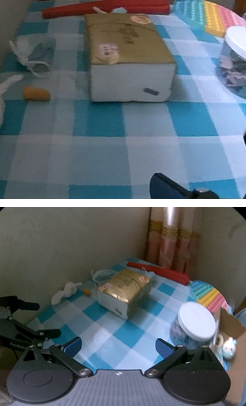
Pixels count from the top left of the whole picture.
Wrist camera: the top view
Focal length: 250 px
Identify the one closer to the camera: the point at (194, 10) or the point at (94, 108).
the point at (94, 108)
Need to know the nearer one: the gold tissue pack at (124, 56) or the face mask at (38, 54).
the gold tissue pack
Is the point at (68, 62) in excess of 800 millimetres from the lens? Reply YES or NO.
NO
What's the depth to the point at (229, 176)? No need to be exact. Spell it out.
two hundred twenty-two millimetres
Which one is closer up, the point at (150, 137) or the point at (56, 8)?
the point at (150, 137)
